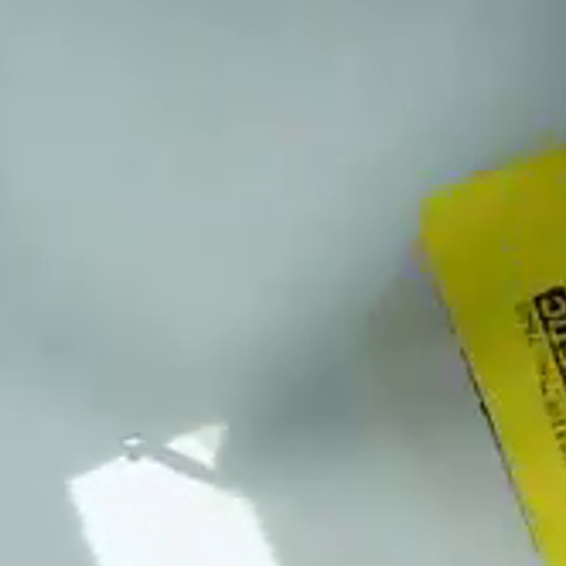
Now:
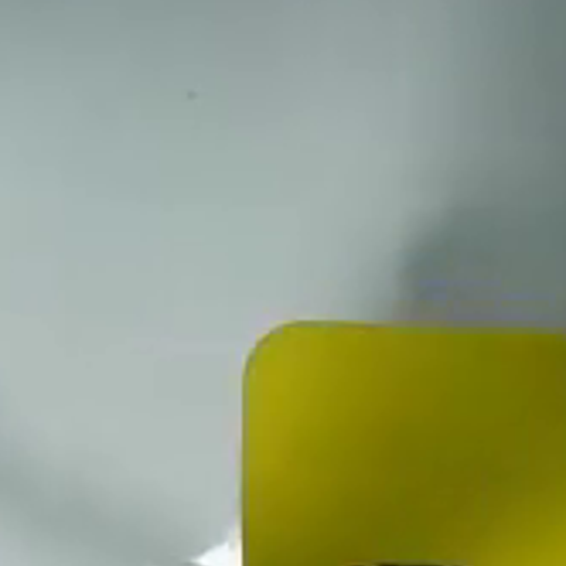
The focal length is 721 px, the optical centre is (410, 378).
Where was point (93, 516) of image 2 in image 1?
out of view
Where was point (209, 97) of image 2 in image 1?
[44, 58]
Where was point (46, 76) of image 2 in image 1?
out of view
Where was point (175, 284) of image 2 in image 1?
out of view
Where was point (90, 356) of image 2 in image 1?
out of view
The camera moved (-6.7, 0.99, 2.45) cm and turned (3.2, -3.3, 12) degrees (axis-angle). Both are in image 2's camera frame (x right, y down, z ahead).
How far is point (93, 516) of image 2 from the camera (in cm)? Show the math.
Match in image 1: out of view, so can't triangulate
Depth: about 18.0 cm
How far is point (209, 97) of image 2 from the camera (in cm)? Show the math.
Match in image 1: (44, 58)
Lens distortion: too large to triangulate
Depth: about 17.4 cm
